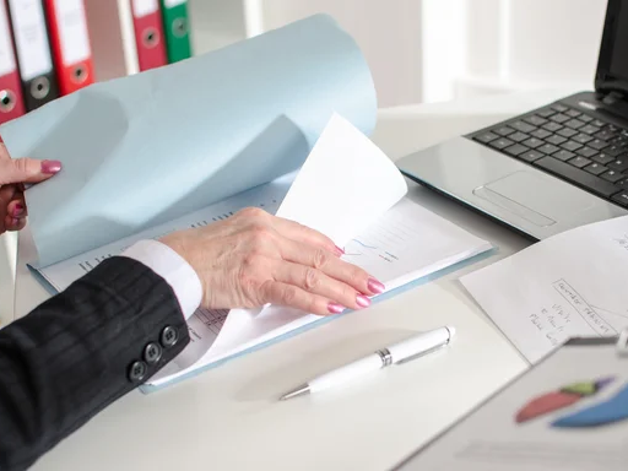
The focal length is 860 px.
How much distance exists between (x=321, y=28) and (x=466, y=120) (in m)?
0.25

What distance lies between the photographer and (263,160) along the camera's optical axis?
37.5 inches

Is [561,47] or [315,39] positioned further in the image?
[561,47]

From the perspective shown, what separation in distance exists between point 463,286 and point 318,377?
192mm

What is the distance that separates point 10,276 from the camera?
1.77m

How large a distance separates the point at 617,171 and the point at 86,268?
1.88 ft

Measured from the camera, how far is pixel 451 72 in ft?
6.47

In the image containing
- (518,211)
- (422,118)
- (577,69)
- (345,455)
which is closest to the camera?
(345,455)

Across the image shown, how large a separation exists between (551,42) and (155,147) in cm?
114

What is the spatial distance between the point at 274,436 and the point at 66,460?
16cm

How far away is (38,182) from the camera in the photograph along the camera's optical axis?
0.90 meters

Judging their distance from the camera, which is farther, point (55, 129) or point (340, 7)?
point (340, 7)

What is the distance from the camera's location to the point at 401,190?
3.08ft

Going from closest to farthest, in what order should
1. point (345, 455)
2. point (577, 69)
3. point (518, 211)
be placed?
point (345, 455) → point (518, 211) → point (577, 69)

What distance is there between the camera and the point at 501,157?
3.27ft

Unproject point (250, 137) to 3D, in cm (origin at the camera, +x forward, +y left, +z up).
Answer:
(94, 7, 11)

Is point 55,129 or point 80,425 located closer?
point 80,425

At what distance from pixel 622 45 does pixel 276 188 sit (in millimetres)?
462

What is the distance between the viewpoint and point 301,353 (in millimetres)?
738

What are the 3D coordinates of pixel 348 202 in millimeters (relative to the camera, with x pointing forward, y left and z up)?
(885, -36, 33)

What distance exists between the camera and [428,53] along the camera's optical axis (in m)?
1.90

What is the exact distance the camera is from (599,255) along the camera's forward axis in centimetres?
80

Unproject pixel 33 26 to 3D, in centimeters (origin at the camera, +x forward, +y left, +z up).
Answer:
(151, 49, 36)
